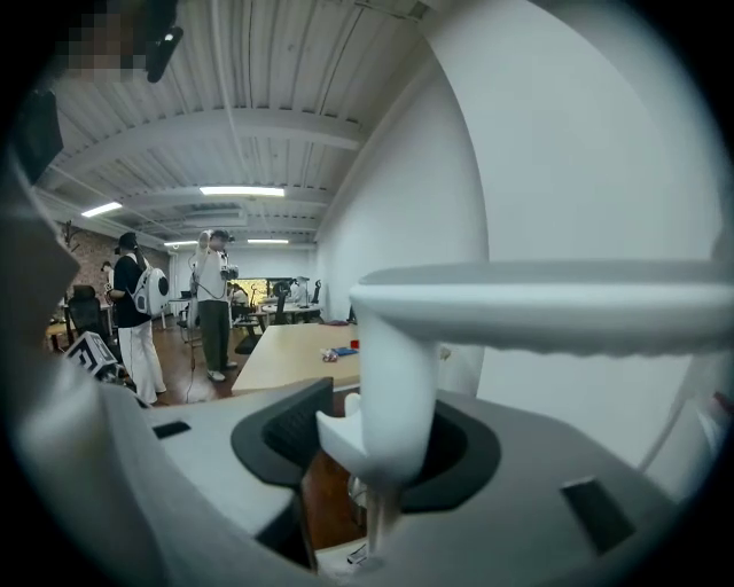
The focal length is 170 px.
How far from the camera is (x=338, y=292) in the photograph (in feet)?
9.87

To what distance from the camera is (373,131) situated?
4.508 feet

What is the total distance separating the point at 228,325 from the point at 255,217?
3.64 meters

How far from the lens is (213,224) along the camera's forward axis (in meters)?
3.17

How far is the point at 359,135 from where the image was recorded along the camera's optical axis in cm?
160.4

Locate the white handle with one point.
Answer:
(396, 378)

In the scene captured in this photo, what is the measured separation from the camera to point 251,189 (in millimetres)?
1894

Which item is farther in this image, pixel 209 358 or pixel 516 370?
pixel 209 358

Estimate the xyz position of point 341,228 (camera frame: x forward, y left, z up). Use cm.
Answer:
(280.4, 40.8, 107.5)

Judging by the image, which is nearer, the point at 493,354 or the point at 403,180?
the point at 493,354

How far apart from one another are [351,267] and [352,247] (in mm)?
280

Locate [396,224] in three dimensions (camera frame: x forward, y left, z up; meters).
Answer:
(1.314, -0.247, 0.545)

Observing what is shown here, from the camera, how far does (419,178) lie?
40.30 inches

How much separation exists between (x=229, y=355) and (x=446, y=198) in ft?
11.03

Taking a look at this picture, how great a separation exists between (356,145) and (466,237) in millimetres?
1799

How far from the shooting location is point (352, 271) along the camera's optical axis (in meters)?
2.30

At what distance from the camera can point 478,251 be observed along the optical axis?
700 mm

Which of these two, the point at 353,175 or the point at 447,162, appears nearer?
the point at 447,162
